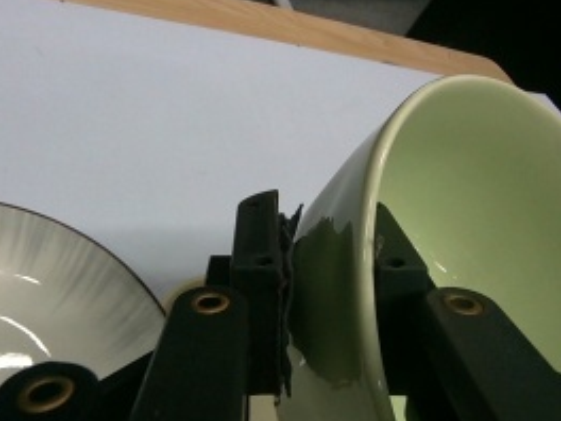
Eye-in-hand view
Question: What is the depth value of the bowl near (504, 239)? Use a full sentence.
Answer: The scene depth at the bowl near (504, 239) is 7.2 in.

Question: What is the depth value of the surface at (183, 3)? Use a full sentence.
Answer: The scene depth at the surface at (183, 3) is 16.6 in.

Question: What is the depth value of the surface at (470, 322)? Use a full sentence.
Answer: The scene depth at the surface at (470, 322) is 2.7 in.

